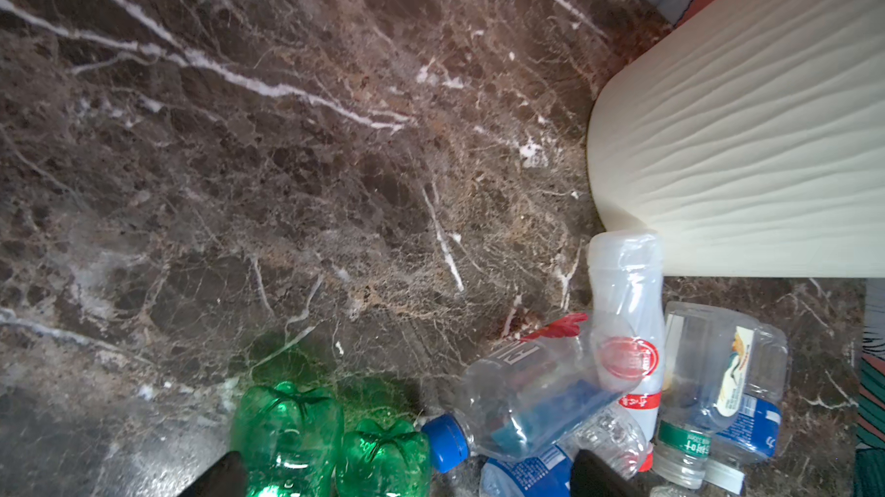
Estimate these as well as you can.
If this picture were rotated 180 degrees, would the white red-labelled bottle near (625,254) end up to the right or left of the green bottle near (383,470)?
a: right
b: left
b
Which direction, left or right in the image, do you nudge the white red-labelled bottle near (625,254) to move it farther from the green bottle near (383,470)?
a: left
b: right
b
